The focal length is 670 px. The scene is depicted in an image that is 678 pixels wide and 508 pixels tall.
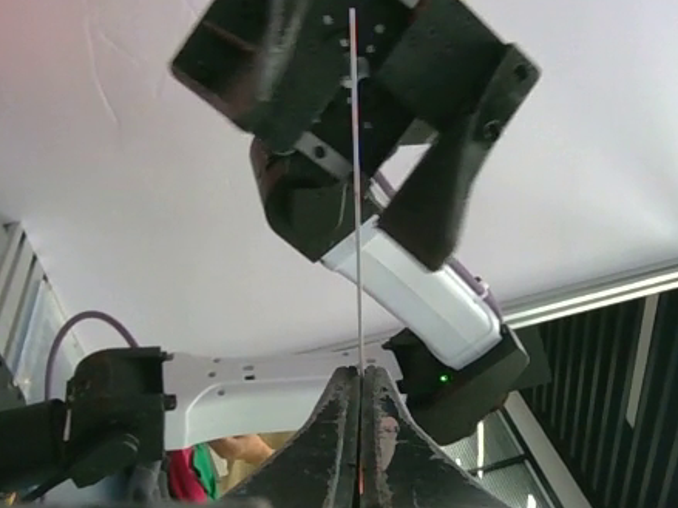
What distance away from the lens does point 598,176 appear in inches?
34.23

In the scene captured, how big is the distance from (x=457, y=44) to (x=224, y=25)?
103 millimetres

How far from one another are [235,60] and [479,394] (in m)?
0.379

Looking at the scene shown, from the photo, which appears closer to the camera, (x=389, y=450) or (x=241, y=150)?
(x=389, y=450)

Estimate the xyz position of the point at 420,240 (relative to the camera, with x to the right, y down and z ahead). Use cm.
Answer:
(3.2, -0.5, 26.2)

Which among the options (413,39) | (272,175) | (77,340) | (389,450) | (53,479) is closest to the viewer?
(389,450)

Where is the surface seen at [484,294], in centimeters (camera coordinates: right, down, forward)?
(12.0, 3.3, 54.5)

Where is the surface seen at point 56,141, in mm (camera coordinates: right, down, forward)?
(-294, -117, 717)

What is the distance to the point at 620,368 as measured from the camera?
11.848 feet

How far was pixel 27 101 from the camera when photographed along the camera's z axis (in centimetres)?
69.1

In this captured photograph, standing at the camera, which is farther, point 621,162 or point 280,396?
point 621,162

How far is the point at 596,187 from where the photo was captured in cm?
87.8

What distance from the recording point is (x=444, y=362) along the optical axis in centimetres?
54.2

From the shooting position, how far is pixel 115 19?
0.669 metres

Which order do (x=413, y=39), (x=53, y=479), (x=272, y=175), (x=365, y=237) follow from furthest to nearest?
1. (x=53, y=479)
2. (x=365, y=237)
3. (x=272, y=175)
4. (x=413, y=39)

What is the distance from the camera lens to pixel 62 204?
2.469 feet

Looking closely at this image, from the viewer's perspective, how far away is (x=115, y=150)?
0.735 metres

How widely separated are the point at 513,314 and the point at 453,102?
689 millimetres

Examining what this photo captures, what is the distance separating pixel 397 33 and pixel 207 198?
516mm

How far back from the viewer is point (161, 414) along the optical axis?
0.502 meters

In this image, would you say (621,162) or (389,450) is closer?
(389,450)

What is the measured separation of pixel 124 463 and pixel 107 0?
435 millimetres

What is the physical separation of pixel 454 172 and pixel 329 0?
9.3 cm
